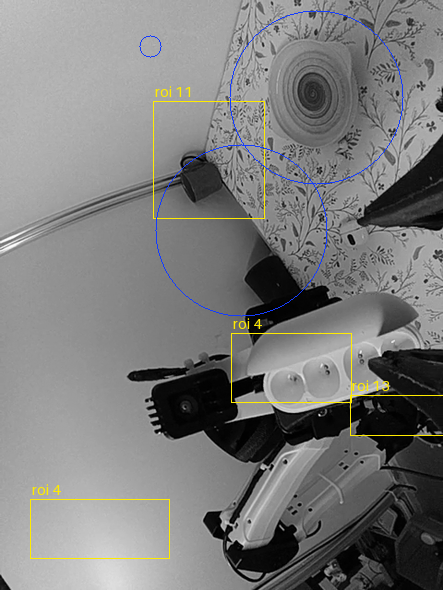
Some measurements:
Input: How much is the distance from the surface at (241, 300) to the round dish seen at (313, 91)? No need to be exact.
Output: about 49 cm
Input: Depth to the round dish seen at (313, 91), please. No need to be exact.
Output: about 42 cm
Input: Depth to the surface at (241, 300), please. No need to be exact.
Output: about 75 cm
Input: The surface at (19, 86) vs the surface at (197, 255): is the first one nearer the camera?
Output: yes
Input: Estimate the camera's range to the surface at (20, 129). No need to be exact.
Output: about 46 cm
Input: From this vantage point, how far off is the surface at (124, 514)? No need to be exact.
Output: about 51 cm
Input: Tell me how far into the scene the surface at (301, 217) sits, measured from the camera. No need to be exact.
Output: about 60 cm
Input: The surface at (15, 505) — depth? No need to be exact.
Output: about 46 cm
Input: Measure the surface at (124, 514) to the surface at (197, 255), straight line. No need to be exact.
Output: about 62 cm
